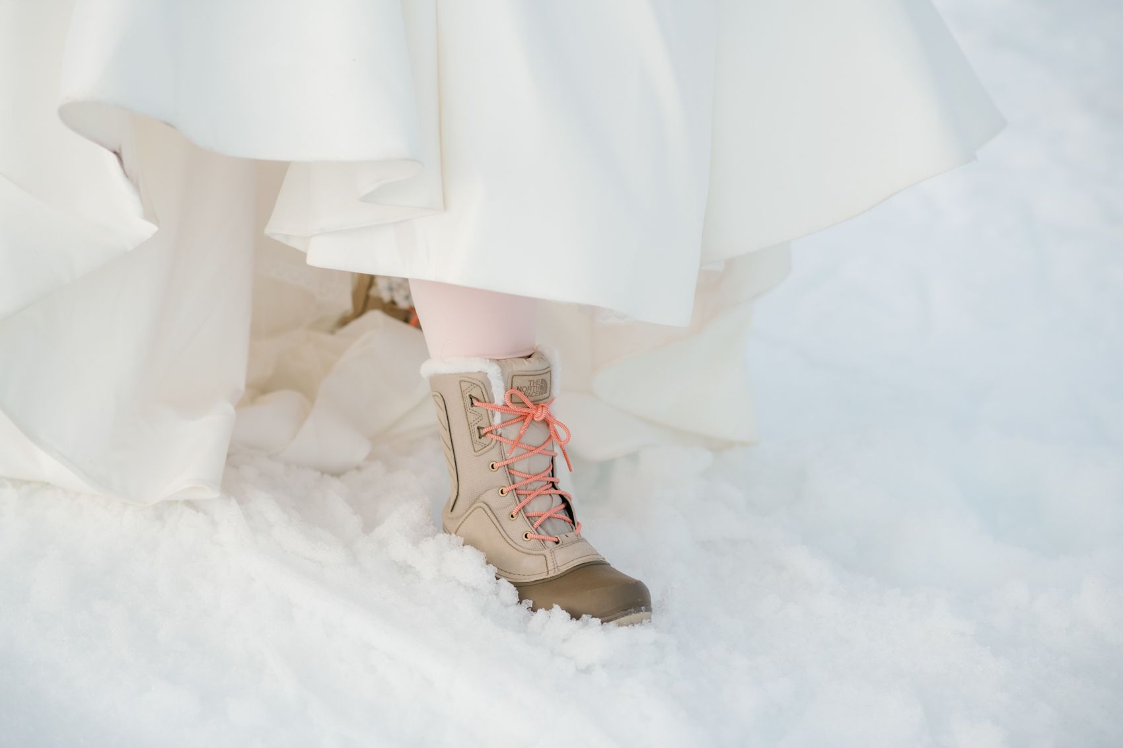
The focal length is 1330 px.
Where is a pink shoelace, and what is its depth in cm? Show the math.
Pixel: (531, 451)
Endpoints: (513, 389), (553, 541)
Size in pixels = √((553 − 513)² + (541 − 389)²) = 157 px
Actual size ≈ 13.8 cm
Depth = focal length × actual size ÷ size in pixels = 1330 × 13.8 ÷ 157 = 116.9 cm
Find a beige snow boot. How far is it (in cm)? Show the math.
Pixel: (522, 488)
Endpoints: (455, 358), (603, 621)
Size in pixels = √((603 − 455)² + (621 − 358)²) = 302 px
Actual size ≈ 26.2 cm
Depth = focal length × actual size ÷ size in pixels = 1330 × 26.2 ÷ 302 = 115.4 cm
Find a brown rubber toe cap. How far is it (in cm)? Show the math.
Pixel: (590, 593)
Endpoints: (516, 586), (651, 595)
Size in pixels = √((651 − 516)² + (595 − 586)²) = 135 px
Actual size ≈ 11.1 cm
Depth = focal length × actual size ÷ size in pixels = 1330 × 11.1 ÷ 135 = 109.4 cm
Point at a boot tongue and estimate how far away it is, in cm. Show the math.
Pixel: (535, 435)
Endpoints: (521, 358), (546, 533)
Size in pixels = √((546 − 521)² + (533 − 358)²) = 177 px
Actual size ≈ 15.5 cm
Depth = focal length × actual size ÷ size in pixels = 1330 × 15.5 ÷ 177 = 116.5 cm
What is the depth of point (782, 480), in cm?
144.3
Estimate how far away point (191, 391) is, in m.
1.219
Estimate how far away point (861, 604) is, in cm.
116.0
